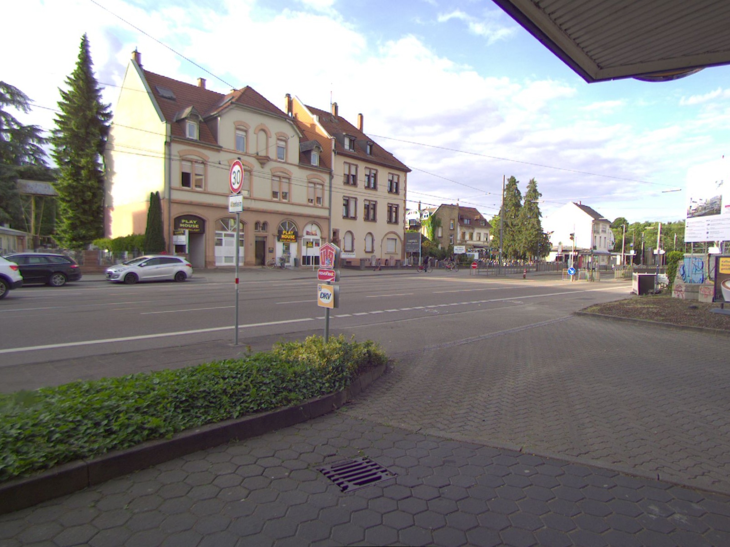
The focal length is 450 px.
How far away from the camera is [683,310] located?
1166 cm

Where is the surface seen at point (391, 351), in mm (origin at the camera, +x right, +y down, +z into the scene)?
(477, 1336, 7957)

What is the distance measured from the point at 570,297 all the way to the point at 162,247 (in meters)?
26.1

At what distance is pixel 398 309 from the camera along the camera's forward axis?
1444cm

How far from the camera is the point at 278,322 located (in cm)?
1136

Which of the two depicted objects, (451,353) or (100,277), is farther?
(100,277)

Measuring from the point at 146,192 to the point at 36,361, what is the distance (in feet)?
103

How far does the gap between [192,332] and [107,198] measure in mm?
36714

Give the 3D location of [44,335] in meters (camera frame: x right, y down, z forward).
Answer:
(-6.29, 1.18, 9.13)

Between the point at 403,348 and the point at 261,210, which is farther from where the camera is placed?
the point at 261,210

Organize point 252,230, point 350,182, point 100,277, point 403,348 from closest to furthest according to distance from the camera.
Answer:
point 403,348 < point 100,277 < point 252,230 < point 350,182

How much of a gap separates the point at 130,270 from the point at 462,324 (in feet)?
65.9

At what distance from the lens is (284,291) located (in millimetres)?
18471

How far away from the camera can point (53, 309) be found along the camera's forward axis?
1224 centimetres

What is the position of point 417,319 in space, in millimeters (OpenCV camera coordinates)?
(1445, 1213, 12205)

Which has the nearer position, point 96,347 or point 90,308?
point 96,347

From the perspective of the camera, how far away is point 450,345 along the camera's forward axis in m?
8.64

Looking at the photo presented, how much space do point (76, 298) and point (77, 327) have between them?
5686 mm

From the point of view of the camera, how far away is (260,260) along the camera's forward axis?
130ft

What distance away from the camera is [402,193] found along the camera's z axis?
53380 mm

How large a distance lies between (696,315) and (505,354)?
643 centimetres

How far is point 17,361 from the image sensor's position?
6.83 meters

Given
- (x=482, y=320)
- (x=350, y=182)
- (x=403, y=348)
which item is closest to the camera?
(x=403, y=348)
